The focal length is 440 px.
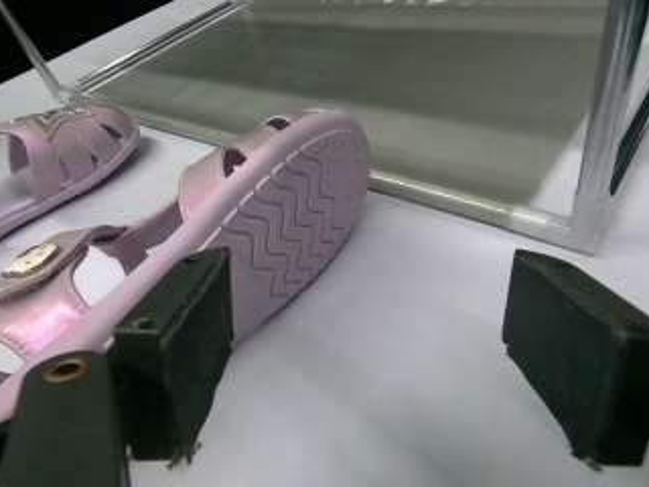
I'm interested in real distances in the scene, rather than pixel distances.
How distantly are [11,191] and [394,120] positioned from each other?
27.1cm

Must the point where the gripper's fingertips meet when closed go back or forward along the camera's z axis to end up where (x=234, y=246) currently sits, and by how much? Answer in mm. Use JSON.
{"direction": "forward", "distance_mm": 30}

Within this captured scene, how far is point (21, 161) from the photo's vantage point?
315mm

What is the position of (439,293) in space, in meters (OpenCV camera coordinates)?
(0.045, 0.020, 0.174)

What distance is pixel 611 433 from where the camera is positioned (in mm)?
69

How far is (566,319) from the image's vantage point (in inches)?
3.10

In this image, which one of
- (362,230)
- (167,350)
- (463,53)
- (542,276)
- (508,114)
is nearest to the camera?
(167,350)

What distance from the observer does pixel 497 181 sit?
20.9 cm

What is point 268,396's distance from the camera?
159mm

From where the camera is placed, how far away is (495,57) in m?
0.297

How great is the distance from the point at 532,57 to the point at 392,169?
13.9 centimetres

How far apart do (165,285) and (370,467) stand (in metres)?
0.091

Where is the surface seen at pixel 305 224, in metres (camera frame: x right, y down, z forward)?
(-0.007, -0.007, 0.164)

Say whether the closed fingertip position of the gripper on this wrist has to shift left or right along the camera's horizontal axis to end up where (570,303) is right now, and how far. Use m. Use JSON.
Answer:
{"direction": "right", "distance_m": 0.034}

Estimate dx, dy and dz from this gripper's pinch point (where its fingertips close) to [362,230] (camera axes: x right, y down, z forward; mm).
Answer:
(9, -13, 98)

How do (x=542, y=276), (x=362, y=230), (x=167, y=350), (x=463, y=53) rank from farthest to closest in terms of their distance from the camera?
(x=463, y=53) > (x=362, y=230) > (x=542, y=276) > (x=167, y=350)

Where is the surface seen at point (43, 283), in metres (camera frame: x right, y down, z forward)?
(-0.087, 0.012, 0.136)

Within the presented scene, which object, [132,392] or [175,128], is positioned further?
[175,128]

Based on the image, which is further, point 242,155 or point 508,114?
point 508,114

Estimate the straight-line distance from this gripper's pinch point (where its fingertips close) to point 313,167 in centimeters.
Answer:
5.5

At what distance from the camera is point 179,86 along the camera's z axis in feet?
1.302

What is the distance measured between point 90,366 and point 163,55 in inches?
19.17

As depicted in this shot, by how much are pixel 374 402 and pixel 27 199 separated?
0.901 ft

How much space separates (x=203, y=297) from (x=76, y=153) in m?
0.257

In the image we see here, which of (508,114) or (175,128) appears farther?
(175,128)

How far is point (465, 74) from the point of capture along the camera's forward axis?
29.1 cm

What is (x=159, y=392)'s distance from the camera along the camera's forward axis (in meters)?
0.067
